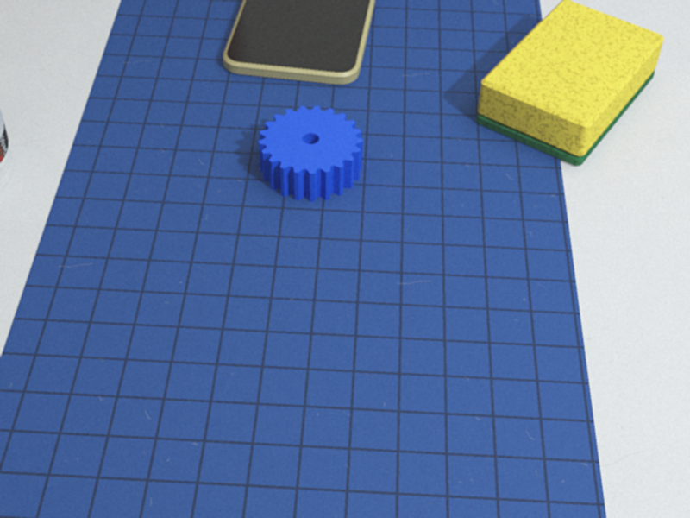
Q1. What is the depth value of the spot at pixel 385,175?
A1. 56.0 centimetres

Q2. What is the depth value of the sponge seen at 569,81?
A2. 57.0 centimetres

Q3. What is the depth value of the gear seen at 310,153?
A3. 54.3 centimetres

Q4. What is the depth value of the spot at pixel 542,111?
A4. 55.8 centimetres

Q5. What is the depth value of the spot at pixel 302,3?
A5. 65.1 centimetres

